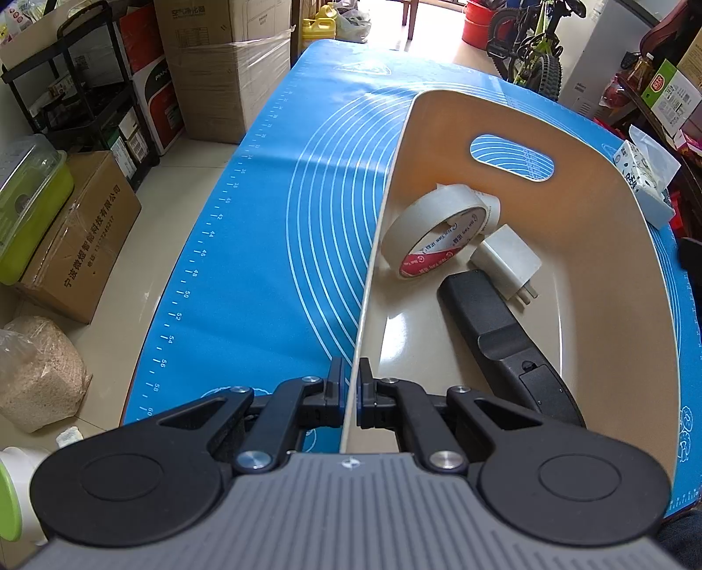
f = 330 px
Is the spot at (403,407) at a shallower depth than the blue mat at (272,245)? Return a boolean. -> true
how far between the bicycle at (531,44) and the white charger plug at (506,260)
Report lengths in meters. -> Around 0.965 m.
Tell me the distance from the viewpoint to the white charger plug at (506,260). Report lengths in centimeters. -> Around 24.7 cm.
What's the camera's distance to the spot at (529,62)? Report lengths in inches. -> I'd say 26.0 in.
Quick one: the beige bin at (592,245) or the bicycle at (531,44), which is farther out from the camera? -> My answer is the bicycle.
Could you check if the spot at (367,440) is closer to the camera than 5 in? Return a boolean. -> false
